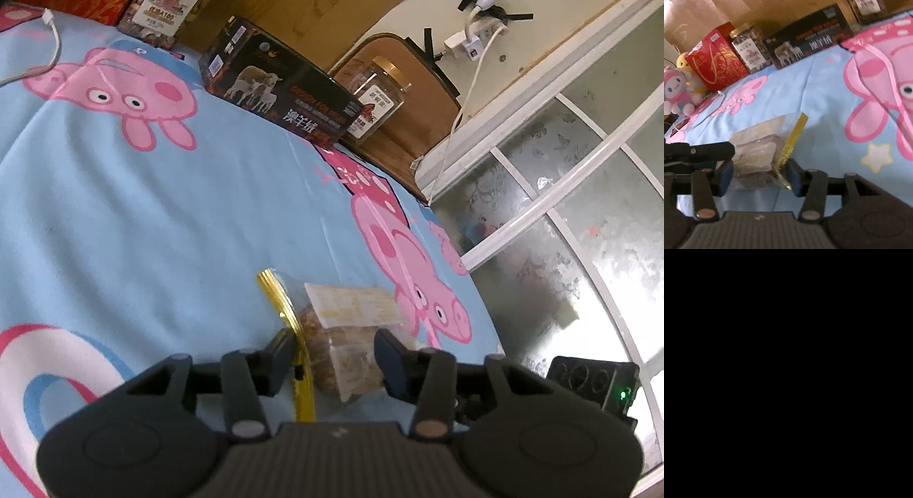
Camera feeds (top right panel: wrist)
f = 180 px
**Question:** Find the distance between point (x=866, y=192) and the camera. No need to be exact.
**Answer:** approx. 8cm

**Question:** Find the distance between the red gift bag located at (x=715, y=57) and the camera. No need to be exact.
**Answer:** approx. 53cm

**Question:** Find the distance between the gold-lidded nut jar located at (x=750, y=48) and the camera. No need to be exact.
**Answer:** approx. 48cm

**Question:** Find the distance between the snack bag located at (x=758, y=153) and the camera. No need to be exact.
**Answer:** approx. 14cm

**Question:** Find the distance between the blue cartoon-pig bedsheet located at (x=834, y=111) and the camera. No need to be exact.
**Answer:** approx. 19cm

